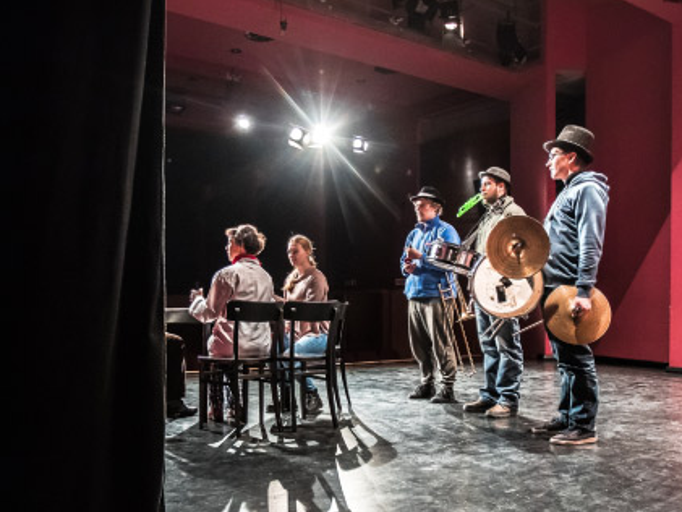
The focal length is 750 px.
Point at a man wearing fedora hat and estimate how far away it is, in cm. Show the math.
Pixel: (574, 271)
Opposite edges: (574, 125), (574, 443)
Span in pixels = 443 − 125 = 318 px
True span ≈ 183.5 cm
Depth = focal length × true span / span in pixels = 750 × 183.5 / 318 = 432.8 cm
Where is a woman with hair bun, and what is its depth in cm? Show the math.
Pixel: (229, 290)
Opposite edges: (216, 418), (247, 224)
Span in pixels = √((247 − 216)² + (418 − 224)²) = 196 px
True span ≈ 130.8 cm
Depth = focal length × true span / span in pixels = 750 × 130.8 / 196 = 500.5 cm
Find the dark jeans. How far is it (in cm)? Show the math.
Pixel: (575, 381)
Opposite edges: (554, 289), (585, 430)
Span in pixels = √((585 − 554)² + (430 − 289)²) = 144 px
True span ≈ 84.6 cm
Depth = focal length × true span / span in pixels = 750 × 84.6 / 144 = 440.6 cm
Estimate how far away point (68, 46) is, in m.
2.220
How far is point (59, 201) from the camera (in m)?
2.222
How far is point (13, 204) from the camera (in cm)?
217.1
